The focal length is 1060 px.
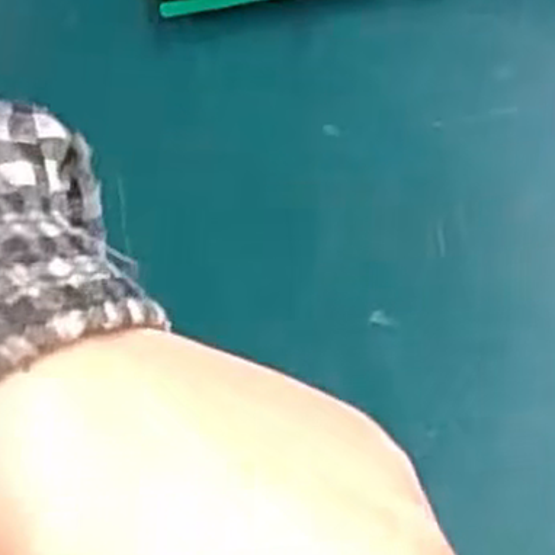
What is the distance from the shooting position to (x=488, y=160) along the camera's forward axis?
28.3 centimetres

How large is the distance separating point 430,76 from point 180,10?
0.238 ft

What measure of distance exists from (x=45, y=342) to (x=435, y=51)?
171mm

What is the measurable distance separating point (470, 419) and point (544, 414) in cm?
1.8

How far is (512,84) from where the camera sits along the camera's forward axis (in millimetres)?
288

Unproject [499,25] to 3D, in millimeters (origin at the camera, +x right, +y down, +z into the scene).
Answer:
(62, -71, 292)

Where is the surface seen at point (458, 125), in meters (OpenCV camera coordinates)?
(0.050, -0.042, 0.287)

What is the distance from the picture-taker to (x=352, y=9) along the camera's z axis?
0.980ft

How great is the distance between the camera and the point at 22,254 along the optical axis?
0.553 feet

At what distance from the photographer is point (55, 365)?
16.0cm

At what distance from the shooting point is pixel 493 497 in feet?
0.807

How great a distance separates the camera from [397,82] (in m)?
0.293

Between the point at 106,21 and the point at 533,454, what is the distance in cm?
16.9

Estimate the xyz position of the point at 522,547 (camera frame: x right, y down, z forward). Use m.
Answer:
(0.057, 0.062, 0.240)

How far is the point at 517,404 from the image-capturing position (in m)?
0.252

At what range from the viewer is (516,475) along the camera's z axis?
0.246 meters
